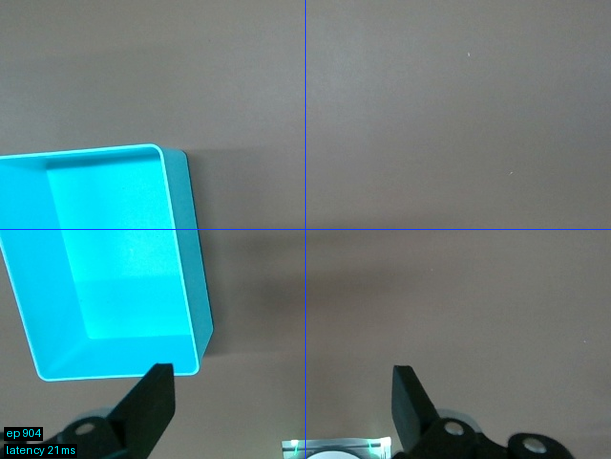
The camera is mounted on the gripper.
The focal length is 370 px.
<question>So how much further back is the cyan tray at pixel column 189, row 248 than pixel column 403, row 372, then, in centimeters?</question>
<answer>38.2cm more distance.</answer>
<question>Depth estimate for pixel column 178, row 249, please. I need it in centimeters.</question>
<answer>About 47.8cm.</answer>
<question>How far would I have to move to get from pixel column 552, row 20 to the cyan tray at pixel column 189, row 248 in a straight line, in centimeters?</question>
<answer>Just about 57.8cm.</answer>
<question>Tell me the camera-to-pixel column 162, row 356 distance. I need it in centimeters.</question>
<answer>The camera is 56.1cm from pixel column 162, row 356.</answer>
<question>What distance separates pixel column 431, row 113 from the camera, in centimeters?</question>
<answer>Looks like 51.9cm.</answer>
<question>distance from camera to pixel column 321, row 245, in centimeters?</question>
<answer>Close to 57.4cm.</answer>
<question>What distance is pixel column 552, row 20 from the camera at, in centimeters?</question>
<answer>48.4cm.</answer>
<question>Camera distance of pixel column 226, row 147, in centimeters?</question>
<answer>Maybe 54.3cm.</answer>
